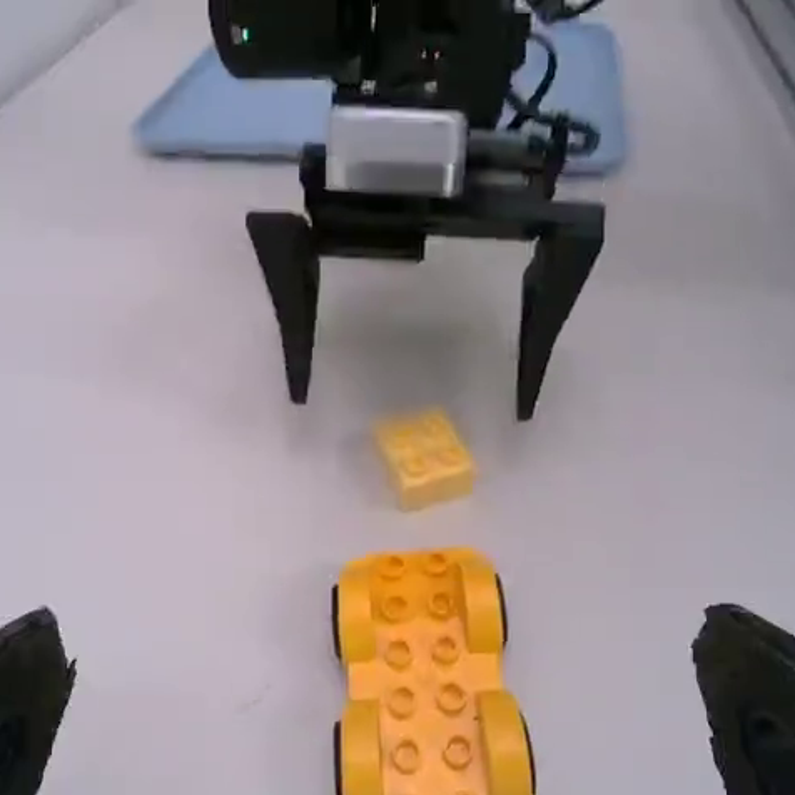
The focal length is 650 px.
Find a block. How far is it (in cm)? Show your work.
Position in the image: (430, 466)
Edge pixels: (414, 415), (441, 501)
Size in the image = √((441 − 414)² + (501 − 415)²) = 90 px
Real size ≈ 4.2 cm
Depth = focal length × real size ÷ size in the image = 650 × 4.2 ÷ 90 = 30.3 cm
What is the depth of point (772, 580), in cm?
25.7
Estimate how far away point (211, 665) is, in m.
0.24
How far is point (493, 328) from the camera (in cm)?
36.2
